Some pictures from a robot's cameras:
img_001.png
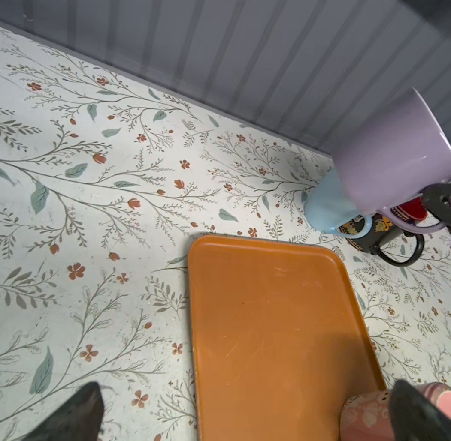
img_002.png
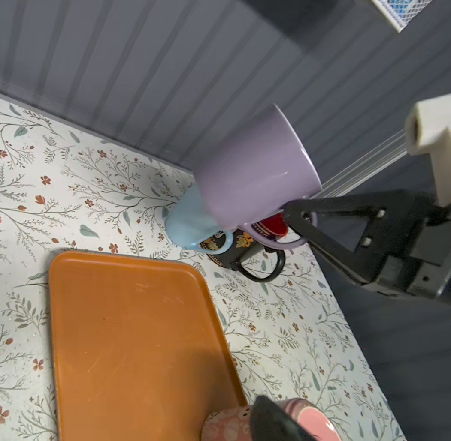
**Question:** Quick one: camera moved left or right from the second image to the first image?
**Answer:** Left

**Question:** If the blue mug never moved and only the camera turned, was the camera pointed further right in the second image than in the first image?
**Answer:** Yes

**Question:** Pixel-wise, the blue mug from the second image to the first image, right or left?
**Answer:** Right

